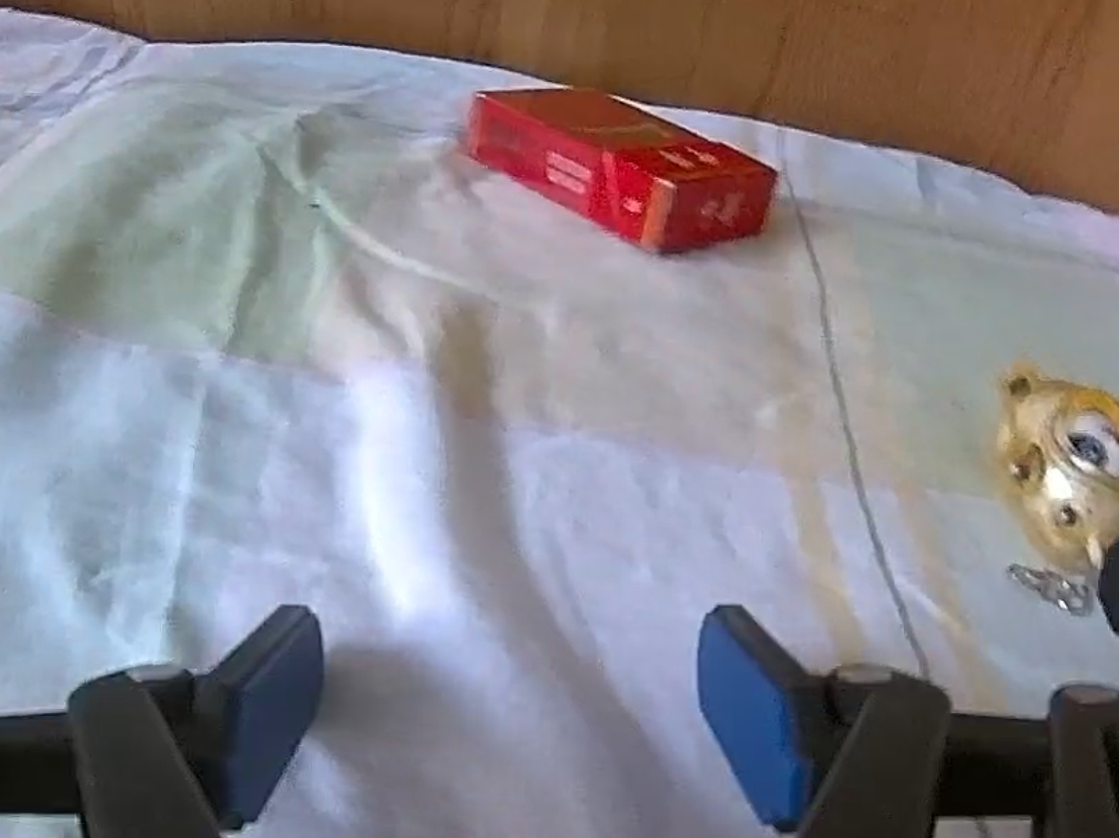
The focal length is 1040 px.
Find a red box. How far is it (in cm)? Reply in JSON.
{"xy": [657, 183], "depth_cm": 28.9}
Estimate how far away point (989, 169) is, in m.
0.445
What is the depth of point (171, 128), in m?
0.312
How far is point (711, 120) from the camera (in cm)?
41.8
